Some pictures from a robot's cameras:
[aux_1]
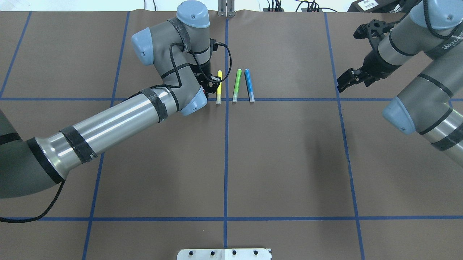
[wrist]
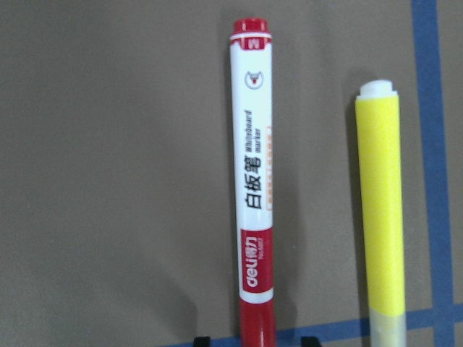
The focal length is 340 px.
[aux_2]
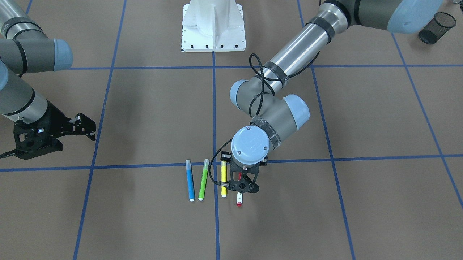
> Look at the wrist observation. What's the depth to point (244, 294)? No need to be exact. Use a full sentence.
The depth of point (244, 294) is 14 centimetres.
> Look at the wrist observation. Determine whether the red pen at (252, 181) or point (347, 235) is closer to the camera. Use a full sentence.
Of the two, the red pen at (252, 181) and point (347, 235), the one nearest the camera is the red pen at (252, 181).
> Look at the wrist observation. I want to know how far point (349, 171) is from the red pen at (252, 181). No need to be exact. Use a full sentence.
The distance of point (349, 171) from the red pen at (252, 181) is about 5 centimetres.
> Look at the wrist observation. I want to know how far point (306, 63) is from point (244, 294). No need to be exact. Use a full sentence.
Measured in 3D, the distance from point (306, 63) to point (244, 294) is 10 centimetres.
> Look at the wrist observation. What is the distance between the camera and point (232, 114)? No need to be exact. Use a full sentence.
The camera is separated from point (232, 114) by 14 centimetres.
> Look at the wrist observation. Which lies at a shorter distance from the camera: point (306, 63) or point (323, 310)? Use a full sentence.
Of point (306, 63) and point (323, 310), the one in front from the camera's view is point (306, 63).
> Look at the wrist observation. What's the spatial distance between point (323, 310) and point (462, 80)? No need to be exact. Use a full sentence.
The distance from point (323, 310) to point (462, 80) is 12 centimetres.
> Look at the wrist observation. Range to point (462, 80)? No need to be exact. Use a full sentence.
The camera sees point (462, 80) at a depth of 14 centimetres.
